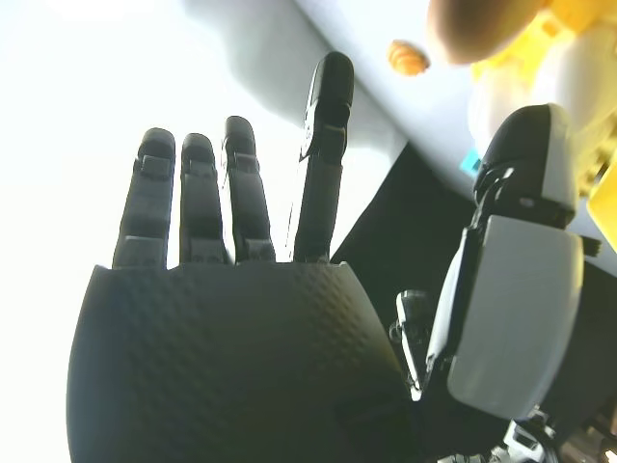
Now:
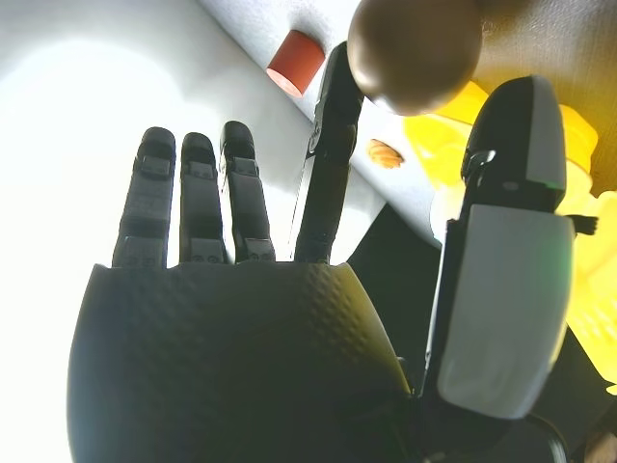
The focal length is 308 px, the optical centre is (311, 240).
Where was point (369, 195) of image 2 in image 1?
[389, 132]
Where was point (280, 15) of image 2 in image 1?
out of view
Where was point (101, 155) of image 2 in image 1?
[104, 77]
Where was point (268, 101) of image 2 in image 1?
[276, 16]
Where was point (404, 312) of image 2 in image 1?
[428, 263]
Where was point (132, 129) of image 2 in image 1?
[134, 47]
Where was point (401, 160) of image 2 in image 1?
[426, 64]
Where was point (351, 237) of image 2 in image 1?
[371, 180]
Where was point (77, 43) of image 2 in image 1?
out of view
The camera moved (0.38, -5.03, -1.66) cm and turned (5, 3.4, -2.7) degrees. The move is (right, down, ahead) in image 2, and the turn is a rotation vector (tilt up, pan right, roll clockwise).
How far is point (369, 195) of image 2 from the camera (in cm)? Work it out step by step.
Same point in image 1: (389, 132)
Lens distortion: small
Corrected for the turn = (389, 132) rotated by (-5, -3.4, 2.7) degrees = (372, 166)
Disparity in y = 166 - 195 = -29 px
Pixels from centre = 166 - 240 = -74 px
Depth = (focal length * move down - pixels from centre * move ahead) / disparity = (308 * (-5.03) - (-74) * (-1.66)) / (-29) = (-1549.24 - 122.84) / (-29) = -1672.08 / (-29) = 57.7 cm
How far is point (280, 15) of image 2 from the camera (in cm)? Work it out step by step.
Same point in image 1: out of view, so can't triangulate
Depth ≈ 19.9 cm
